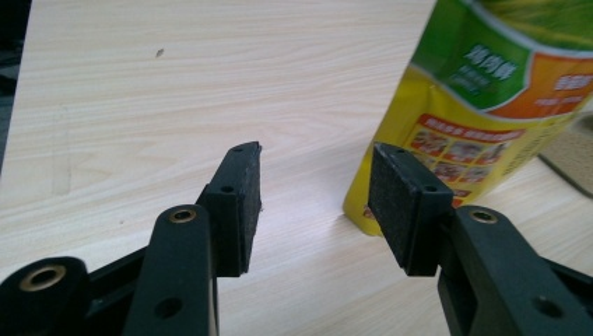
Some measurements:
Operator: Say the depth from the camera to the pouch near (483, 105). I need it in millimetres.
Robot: 122 millimetres.
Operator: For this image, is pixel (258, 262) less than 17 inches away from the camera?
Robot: Yes.
